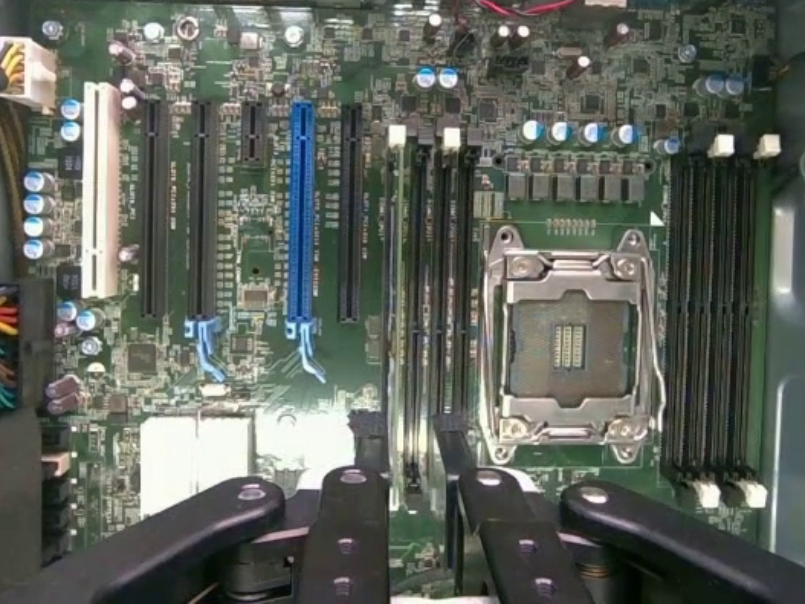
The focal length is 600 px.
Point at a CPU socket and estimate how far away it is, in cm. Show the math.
Location: (570, 367)
Endpoints: (572, 251), (572, 442)
Size in the image = 442 - 251 = 191 px
Physical size ≈ 8.3 cm
Distance from the camera = focal length × physical size / size in the image = 600 × 8.3 / 191 = 26.1 cm
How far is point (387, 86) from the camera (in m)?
0.259
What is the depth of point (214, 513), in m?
0.093
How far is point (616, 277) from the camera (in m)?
0.261
